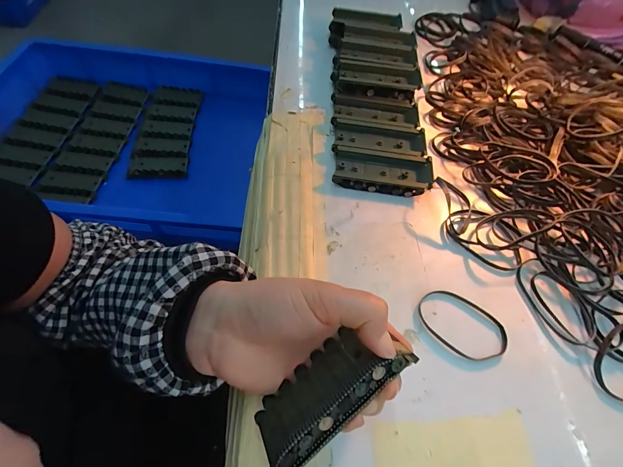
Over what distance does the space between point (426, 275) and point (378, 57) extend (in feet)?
0.958

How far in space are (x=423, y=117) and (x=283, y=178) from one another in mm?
208

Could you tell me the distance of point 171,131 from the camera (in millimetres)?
571

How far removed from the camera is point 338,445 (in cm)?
20.7

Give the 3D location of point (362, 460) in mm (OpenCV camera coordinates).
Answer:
(33, 146, 203)

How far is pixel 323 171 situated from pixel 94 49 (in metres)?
0.547

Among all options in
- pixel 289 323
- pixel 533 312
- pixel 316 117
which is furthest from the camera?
pixel 316 117

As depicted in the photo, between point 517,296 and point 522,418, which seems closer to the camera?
point 522,418

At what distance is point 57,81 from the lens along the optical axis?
59.2cm

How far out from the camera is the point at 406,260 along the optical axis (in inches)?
11.17

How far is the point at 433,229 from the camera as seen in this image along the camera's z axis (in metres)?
0.302

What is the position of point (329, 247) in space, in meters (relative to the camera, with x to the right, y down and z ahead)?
(0.017, 0.012, 0.286)

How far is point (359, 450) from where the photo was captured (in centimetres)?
20.6

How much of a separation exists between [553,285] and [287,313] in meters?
0.254

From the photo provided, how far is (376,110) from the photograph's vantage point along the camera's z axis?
37.9 centimetres

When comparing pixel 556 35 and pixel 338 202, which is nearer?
pixel 338 202

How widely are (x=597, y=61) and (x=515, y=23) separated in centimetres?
13.2

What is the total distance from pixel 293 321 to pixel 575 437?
0.220 meters

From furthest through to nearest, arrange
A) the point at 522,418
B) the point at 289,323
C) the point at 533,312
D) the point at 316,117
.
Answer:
the point at 316,117 > the point at 533,312 > the point at 522,418 > the point at 289,323

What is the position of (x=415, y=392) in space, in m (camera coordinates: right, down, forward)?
(0.074, 0.114, 0.227)

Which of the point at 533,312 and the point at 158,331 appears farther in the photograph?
the point at 533,312

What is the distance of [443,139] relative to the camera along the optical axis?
36.7 centimetres

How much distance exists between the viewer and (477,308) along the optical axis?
0.262m
